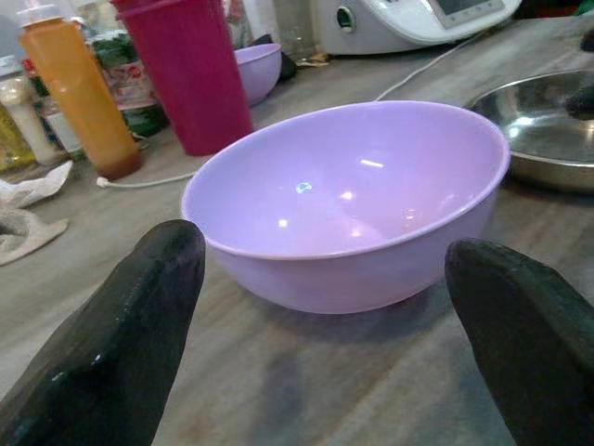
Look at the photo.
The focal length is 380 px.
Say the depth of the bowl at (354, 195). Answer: Somewhere near 23.4 cm.
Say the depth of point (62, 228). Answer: Somewhere near 33.1 cm.
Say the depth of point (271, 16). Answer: Somewhere near 63.3 cm.
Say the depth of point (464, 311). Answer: Somewhere near 9.2 cm.
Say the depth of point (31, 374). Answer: Somewhere near 5.5 cm.
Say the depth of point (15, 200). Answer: Somewhere near 40.6 cm.
